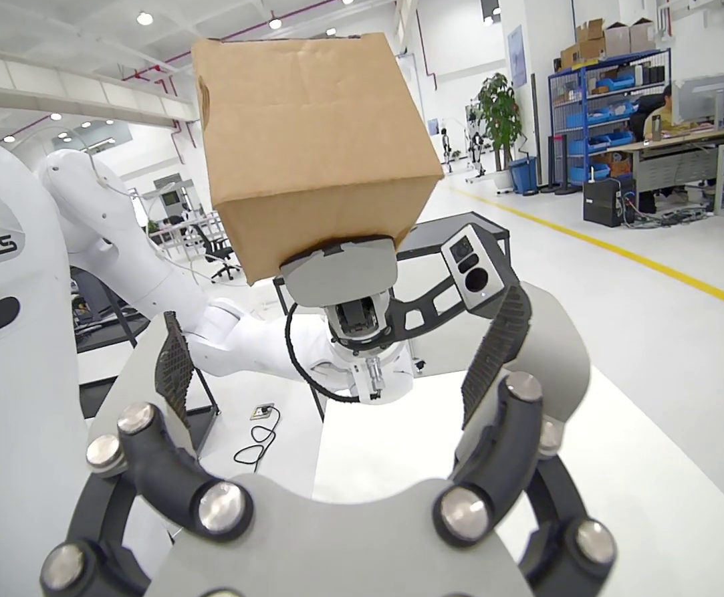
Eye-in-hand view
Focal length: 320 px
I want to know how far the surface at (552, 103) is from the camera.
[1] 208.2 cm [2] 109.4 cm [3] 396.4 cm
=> [3]
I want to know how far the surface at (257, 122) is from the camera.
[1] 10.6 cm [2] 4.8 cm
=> [1]
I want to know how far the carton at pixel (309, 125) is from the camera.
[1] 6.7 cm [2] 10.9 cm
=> [2]
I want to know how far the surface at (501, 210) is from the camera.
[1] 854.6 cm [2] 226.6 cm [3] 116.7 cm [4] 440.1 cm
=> [4]
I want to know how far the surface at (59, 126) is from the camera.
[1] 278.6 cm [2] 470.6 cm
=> [2]
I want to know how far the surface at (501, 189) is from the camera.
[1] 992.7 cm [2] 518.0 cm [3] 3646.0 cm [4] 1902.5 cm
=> [2]
